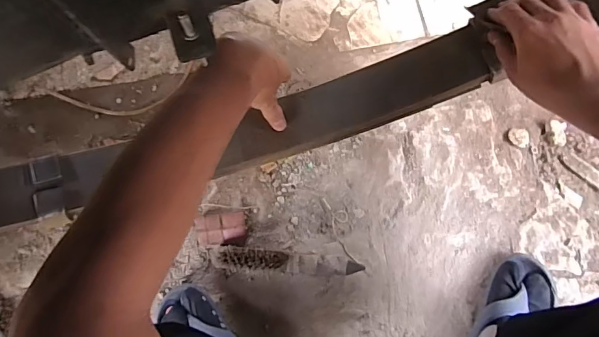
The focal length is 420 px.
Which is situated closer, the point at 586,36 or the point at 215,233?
the point at 586,36

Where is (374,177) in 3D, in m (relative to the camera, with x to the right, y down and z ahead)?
(0.127, 0.016, 0.717)

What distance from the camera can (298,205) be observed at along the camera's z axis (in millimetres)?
717

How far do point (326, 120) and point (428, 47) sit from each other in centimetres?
14.4

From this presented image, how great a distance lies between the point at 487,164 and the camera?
0.737 m

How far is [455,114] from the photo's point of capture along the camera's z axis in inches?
29.73

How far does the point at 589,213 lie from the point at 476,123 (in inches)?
9.99

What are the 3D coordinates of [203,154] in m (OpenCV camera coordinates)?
(-0.066, -0.010, 0.292)

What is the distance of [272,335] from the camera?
0.663 metres

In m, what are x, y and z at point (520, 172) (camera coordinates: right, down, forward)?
(0.390, 0.006, 0.748)

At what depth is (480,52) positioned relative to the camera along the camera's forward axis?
478 millimetres

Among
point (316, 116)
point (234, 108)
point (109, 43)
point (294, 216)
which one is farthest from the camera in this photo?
point (294, 216)

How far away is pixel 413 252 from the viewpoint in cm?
70.5

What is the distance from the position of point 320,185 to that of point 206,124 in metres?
0.447

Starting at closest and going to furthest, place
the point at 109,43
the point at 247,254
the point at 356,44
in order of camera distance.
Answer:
1. the point at 109,43
2. the point at 247,254
3. the point at 356,44

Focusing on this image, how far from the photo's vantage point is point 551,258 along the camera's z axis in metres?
0.694

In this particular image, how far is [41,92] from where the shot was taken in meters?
0.740

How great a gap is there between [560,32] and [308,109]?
10.21 inches

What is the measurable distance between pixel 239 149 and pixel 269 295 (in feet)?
0.967

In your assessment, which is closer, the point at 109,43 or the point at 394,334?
the point at 109,43

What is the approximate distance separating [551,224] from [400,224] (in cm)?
25.3

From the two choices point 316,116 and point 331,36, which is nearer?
point 316,116

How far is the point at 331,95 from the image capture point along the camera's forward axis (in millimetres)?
503
